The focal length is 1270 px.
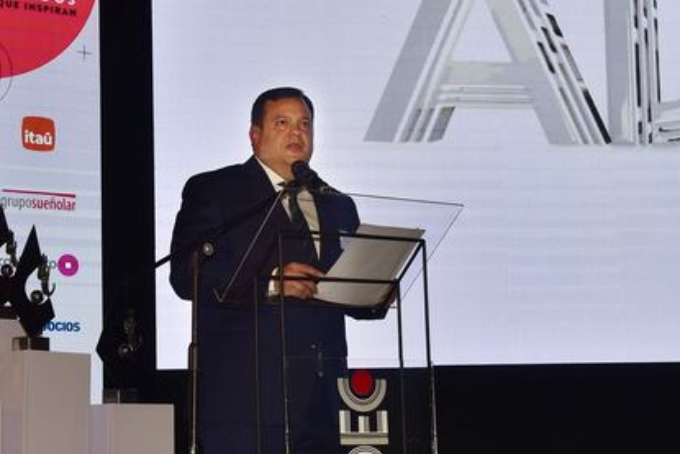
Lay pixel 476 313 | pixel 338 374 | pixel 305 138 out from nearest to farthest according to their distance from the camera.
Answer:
pixel 338 374
pixel 305 138
pixel 476 313

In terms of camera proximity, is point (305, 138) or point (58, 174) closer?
point (305, 138)

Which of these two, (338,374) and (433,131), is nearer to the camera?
(338,374)

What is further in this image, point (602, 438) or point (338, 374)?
point (602, 438)

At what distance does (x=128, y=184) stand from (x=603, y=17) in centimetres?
189

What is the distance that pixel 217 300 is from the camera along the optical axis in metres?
3.11

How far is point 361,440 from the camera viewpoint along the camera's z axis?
2.73 meters

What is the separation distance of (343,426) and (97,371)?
83.6 inches

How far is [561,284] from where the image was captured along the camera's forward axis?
4623 millimetres

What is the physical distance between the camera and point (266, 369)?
330 centimetres

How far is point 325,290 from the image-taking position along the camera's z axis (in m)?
2.85

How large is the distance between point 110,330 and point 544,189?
1.68 m

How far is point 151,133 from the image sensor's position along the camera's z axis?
4.68 metres

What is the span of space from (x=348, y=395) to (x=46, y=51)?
2551 millimetres

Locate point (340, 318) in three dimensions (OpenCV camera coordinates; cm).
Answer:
(0, 22, 301)

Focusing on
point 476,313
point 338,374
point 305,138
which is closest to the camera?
point 338,374

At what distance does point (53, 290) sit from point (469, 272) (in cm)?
146

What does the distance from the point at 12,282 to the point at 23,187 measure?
0.78m

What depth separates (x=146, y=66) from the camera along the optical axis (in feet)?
15.5

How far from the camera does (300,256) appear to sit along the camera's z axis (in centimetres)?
284

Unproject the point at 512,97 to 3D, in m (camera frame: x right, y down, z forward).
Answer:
(0.64, -0.48, 4.74)

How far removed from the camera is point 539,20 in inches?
188

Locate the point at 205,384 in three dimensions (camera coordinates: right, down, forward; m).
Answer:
(-0.36, 0.43, 3.46)
